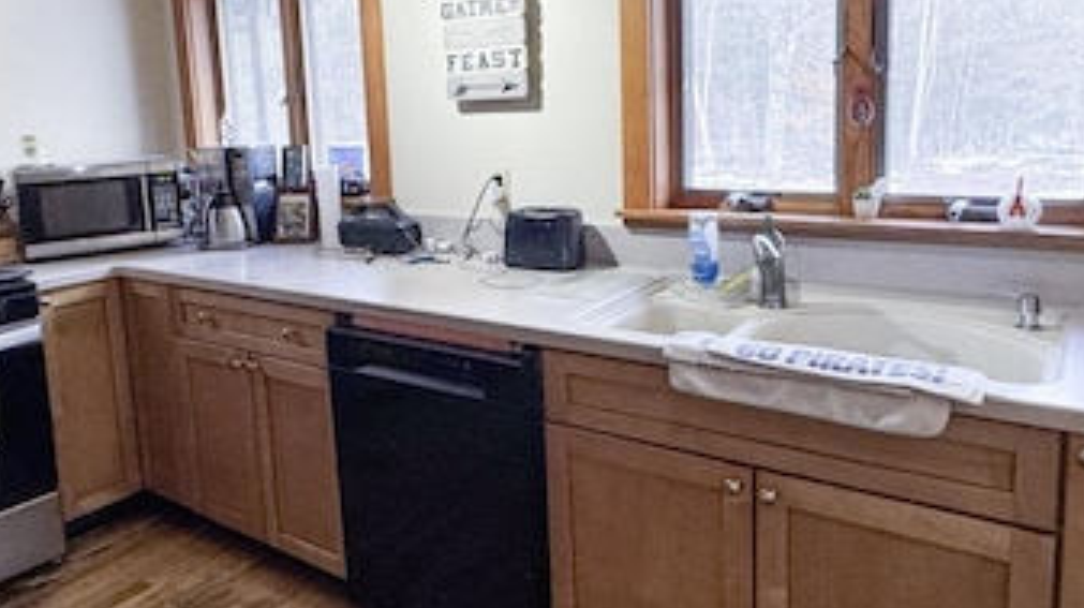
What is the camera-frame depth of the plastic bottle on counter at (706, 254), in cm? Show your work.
Edges: (703, 211), (704, 287)
Actual size across the view ~ 18.8 cm
Apparent size = sqrt((704 - 703)**2 + (287 - 211)**2) = 76 px
Focal length ~ 870 px
Depth = focal length * actual size / apparent size = 870 * 18.8 / 76 = 215.2 cm
